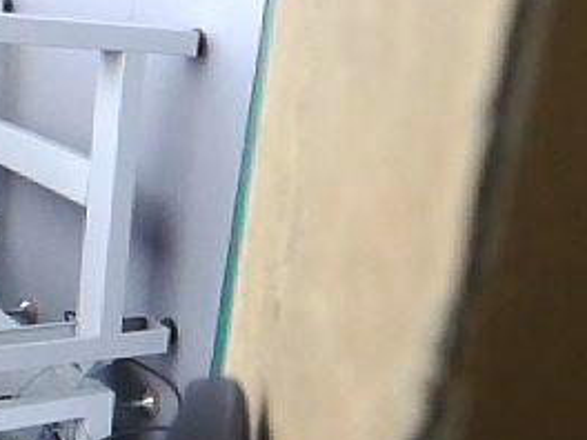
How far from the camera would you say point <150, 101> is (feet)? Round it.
8
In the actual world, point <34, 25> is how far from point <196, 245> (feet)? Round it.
2
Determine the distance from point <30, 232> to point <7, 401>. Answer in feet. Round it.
2
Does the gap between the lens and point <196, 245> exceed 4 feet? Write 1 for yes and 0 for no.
1
